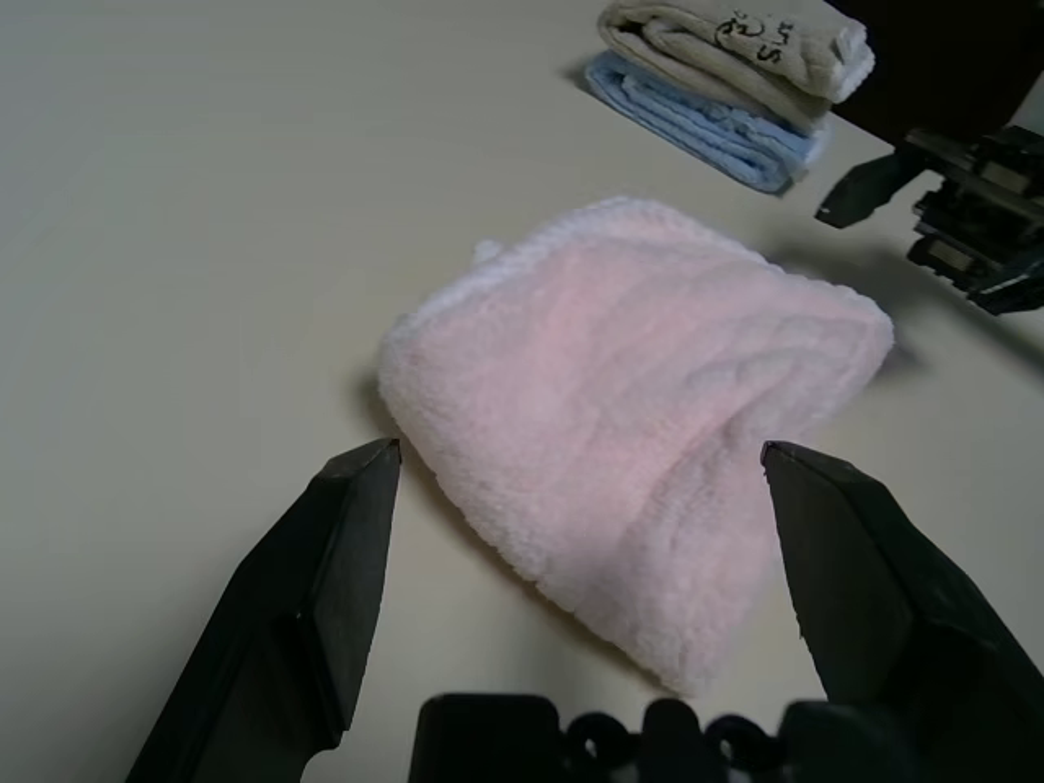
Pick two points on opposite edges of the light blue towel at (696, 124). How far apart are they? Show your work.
Actual size ≈ 16.0 cm
Edge pixels: (592, 87), (806, 165)
Apparent size = √((806 - 592)² + (165 - 87)²) = 228 px
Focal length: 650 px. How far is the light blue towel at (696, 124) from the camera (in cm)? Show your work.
Depth = focal length · actual size / apparent size = 650 · 16.0 / 228 = 45.6 cm
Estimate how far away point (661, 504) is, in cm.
18.7
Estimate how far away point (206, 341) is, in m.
0.199
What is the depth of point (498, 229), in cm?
29.9
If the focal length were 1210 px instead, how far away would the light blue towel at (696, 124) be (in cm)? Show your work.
Depth = focal length · actual size / apparent size = 1210 · 16.0 / 228 = 84.9 cm
